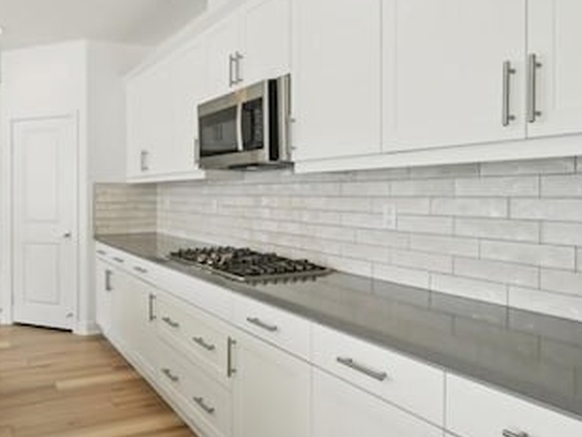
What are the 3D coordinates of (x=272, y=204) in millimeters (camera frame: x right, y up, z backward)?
(-141, 94, -3002)

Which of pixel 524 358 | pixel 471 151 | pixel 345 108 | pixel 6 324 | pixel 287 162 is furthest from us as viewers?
pixel 6 324

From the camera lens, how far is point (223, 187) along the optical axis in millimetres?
3519

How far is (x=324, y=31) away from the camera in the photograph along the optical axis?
200 centimetres

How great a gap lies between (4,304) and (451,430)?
4239 mm

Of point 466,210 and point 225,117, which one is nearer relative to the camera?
point 466,210

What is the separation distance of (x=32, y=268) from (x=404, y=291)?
139 inches

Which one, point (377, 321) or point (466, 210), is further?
point (466, 210)

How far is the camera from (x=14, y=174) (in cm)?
418

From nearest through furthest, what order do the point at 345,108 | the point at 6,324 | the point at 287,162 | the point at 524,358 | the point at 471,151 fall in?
the point at 524,358
the point at 471,151
the point at 345,108
the point at 287,162
the point at 6,324

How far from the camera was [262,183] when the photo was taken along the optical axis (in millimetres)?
3088

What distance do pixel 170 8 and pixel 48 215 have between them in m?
2.17

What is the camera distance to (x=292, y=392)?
1810mm

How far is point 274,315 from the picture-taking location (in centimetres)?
187

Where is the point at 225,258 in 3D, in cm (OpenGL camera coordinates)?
(-38, -21, -268)

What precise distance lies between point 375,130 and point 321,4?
60 cm

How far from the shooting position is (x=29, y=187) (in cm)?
418

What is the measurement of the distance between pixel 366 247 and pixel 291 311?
0.70 meters

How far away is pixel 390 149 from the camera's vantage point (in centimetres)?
179

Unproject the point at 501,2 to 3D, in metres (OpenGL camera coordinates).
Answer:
(0.54, 0.59, -1.45)

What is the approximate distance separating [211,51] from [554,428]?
7.66ft

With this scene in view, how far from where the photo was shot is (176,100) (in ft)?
10.7
